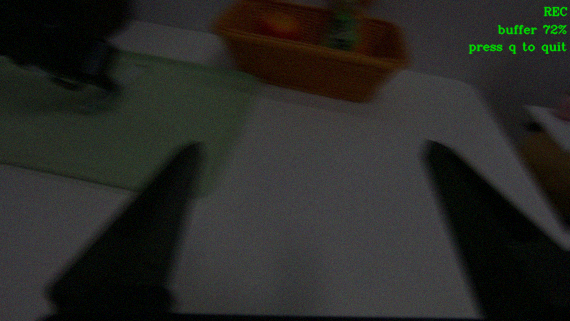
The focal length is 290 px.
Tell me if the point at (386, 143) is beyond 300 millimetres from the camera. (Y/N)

Y

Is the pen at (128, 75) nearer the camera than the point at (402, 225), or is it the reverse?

the point at (402, 225)

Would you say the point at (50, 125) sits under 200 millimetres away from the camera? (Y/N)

N

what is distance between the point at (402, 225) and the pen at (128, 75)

approximately 409 millimetres

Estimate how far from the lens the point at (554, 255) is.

approximately 73 millimetres

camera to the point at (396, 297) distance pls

approximately 248 millimetres

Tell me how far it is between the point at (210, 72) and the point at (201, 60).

approximately 65 millimetres

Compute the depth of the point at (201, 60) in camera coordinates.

approximately 523 millimetres

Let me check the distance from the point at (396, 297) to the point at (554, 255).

approximately 199 millimetres

